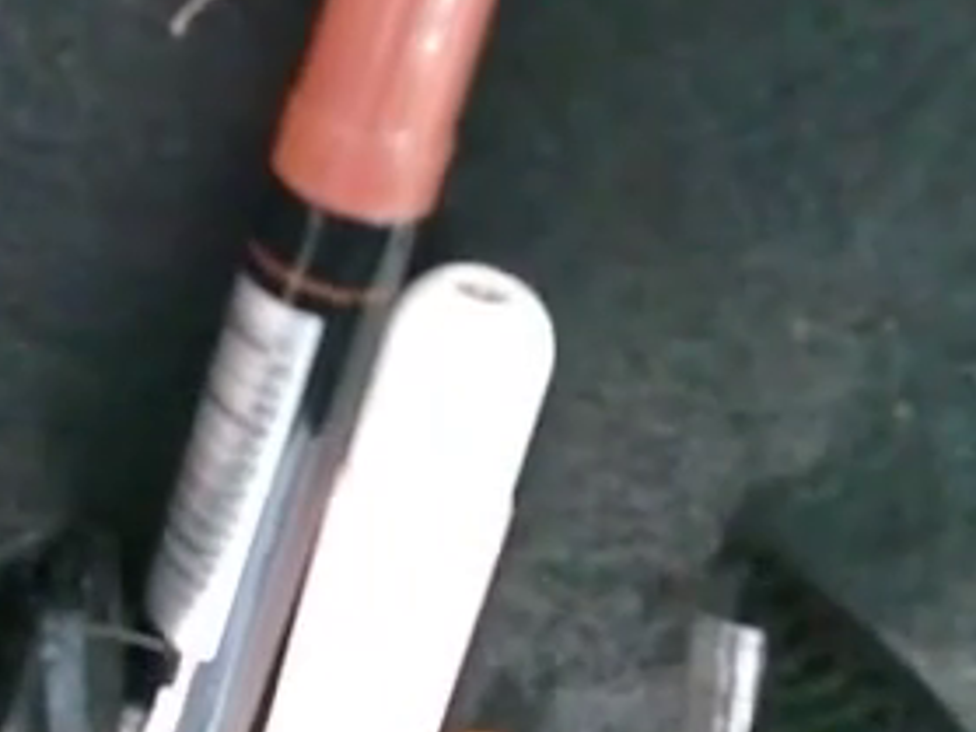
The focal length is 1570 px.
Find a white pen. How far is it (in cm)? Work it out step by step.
Position in the image: (411, 541)
Edges: (297, 600), (465, 650)
Size in the image = √((465 - 297)² + (650 - 600)²) = 175 px
Real size ≈ 1.4 cm
Distance = focal length · real size / size in the image = 1570 · 1.4 / 175 = 12.6 cm
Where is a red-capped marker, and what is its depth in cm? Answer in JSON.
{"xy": [383, 85], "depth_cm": 10.3}
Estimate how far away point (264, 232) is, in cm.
11.1
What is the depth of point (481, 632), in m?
0.135
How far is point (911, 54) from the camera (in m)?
0.109
